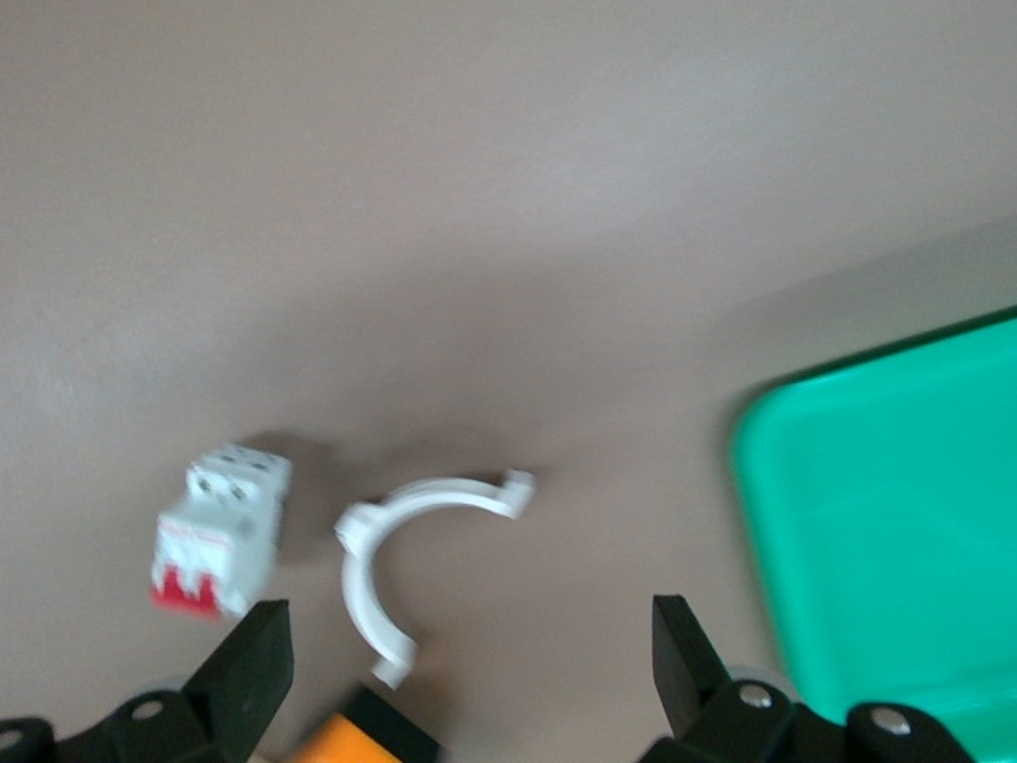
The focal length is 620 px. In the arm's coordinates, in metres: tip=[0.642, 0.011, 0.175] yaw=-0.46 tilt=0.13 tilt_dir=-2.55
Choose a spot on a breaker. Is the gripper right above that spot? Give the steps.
Breaker: pixel (216, 530)
Spot straight below the gripper: (510, 415)
Offset right in the image: about -0.146 m
Offset up in the image: about -0.045 m
Image right, in the arm's axes = (cos(yaw), sin(yaw)) = (cos(-0.46), sin(-0.46)) = (0.896, -0.444)
Image up, in the arm's axes = (-sin(yaw), cos(yaw)) = (0.444, 0.896)
Move = offset right * image right + offset up * image up = -0.146 * (0.896, -0.444) + (-0.045) * (0.444, 0.896) = (-0.151, 0.025) m
Goal = tip + move = (0.642, 0.011) + (-0.151, 0.025) = (0.491, 0.036) m
Distance to move = sqrt((-0.151)^2 + 0.025^2) = 0.153 m
Lined up (within 0.02 m)? 0.153 >= 0.02, so no
